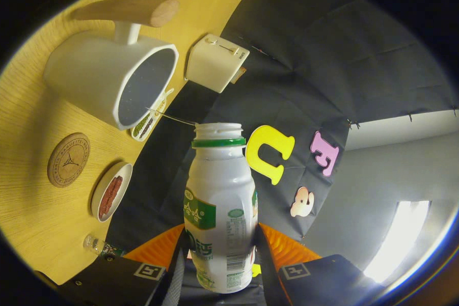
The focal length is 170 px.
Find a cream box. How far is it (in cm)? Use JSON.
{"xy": [215, 62], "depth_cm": 43.5}
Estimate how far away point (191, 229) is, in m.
0.11
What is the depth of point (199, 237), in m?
0.10
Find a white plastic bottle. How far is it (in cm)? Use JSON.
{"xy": [220, 199], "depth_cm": 10.0}
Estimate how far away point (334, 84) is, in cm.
95.9
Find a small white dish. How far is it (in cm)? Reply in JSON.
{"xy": [111, 190], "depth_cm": 36.5}
